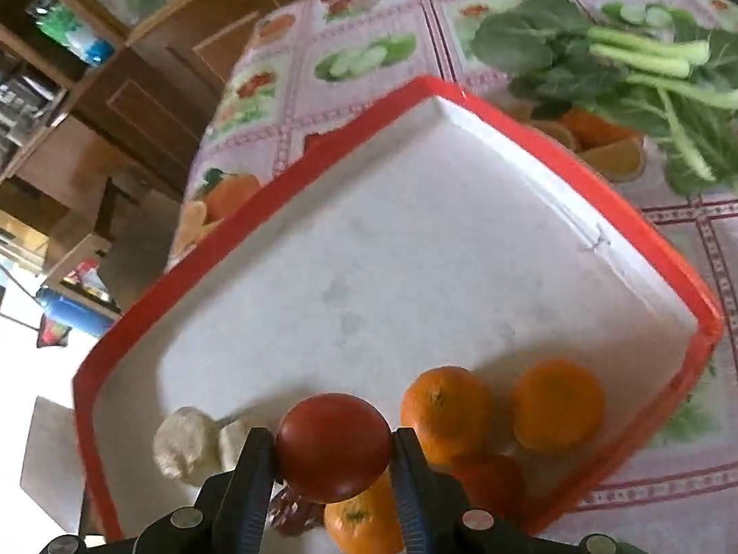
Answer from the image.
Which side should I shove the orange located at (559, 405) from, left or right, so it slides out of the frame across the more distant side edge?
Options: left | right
right
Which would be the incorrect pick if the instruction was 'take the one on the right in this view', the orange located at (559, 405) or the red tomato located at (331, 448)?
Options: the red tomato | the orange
the red tomato
